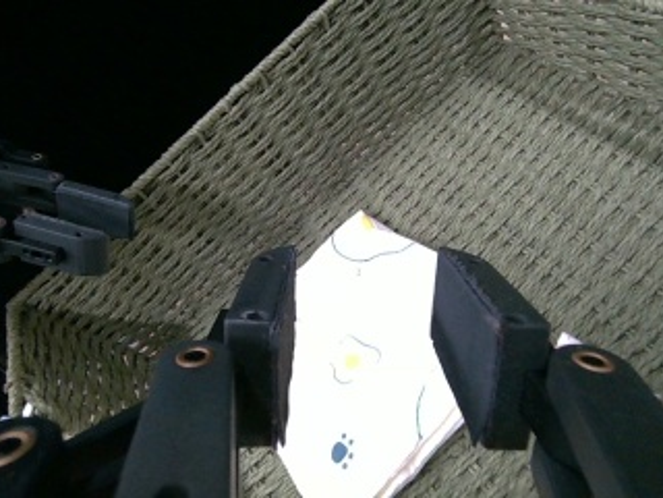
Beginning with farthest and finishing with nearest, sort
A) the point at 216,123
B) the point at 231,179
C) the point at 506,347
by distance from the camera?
the point at 231,179
the point at 216,123
the point at 506,347

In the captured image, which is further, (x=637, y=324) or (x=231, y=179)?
(x=231, y=179)

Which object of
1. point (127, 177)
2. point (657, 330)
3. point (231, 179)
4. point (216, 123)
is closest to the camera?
point (657, 330)

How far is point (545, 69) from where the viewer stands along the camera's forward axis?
1.033 ft

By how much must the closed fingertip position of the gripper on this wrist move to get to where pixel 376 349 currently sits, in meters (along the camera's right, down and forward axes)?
(0.019, 0.050, 0.143)

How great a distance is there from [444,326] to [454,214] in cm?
20.8

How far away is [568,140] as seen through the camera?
0.281m

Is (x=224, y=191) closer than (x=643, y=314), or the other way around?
(x=643, y=314)

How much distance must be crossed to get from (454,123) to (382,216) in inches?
3.45

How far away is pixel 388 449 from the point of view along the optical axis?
0.225 meters

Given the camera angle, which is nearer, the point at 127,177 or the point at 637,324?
the point at 637,324

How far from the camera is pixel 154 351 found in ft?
1.178

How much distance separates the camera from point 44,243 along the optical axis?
20.1cm

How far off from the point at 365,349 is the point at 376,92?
0.179 meters

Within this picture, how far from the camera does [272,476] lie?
0.874ft

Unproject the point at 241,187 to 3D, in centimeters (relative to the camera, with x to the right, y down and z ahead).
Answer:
(-6.2, -4.2, 31.0)

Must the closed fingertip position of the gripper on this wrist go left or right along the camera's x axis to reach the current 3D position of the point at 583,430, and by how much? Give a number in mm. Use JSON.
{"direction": "right", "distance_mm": 25}

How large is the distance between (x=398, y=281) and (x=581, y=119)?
0.155 meters

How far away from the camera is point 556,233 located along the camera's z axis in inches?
10.11

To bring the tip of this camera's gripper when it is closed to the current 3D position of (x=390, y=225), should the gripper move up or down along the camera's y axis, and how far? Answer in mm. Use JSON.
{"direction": "up", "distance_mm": 23}

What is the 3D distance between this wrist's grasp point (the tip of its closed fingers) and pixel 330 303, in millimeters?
173

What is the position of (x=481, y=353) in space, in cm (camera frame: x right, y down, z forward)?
(2.6, 1.8, 7.8)

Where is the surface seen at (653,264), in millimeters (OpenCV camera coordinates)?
(159, 8, 225)

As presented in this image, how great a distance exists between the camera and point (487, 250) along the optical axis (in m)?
0.271

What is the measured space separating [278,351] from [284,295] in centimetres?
1.2

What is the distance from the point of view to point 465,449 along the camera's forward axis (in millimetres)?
224

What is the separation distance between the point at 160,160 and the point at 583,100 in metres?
0.269
